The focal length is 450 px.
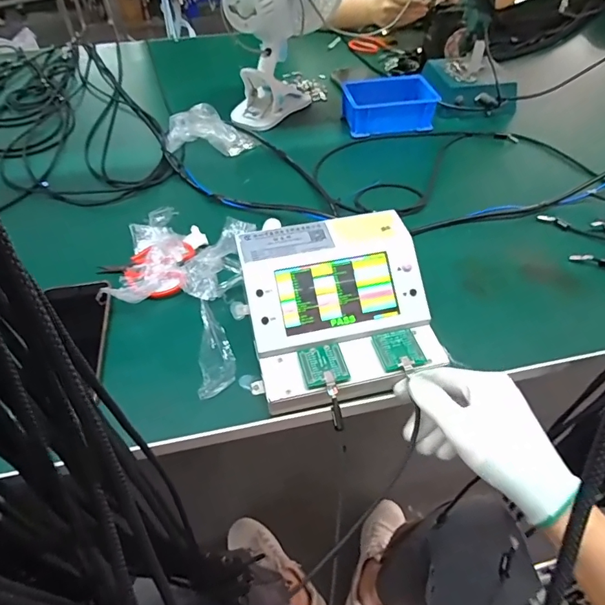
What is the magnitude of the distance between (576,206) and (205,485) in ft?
2.951

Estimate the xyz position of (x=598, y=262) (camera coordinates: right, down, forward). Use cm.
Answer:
(34.5, -4.6, 52.0)

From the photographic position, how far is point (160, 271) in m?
0.511

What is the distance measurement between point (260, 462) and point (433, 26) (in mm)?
1006

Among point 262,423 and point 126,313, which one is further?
point 126,313

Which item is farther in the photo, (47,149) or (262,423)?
(47,149)

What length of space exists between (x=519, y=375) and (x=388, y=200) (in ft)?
0.935

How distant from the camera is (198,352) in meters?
0.440

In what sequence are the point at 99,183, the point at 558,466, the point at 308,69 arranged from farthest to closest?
the point at 308,69
the point at 99,183
the point at 558,466

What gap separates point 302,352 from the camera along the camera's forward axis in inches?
16.18

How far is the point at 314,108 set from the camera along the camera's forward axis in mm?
809

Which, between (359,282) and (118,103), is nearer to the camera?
(359,282)

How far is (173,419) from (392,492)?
0.875 m

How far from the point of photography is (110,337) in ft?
1.481

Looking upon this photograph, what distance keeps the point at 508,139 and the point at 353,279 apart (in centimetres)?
46.6

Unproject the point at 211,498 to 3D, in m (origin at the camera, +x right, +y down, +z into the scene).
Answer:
(-0.205, 0.440, 1.002)

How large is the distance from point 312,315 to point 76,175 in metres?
0.462

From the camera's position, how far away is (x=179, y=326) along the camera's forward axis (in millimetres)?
462

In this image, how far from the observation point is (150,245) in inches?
20.93

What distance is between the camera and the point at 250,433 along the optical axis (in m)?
0.396

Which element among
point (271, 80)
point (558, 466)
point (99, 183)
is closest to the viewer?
point (558, 466)

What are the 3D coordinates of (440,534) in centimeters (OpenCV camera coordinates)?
(17.6, 29.7, 57.0)

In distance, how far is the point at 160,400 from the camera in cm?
39.4
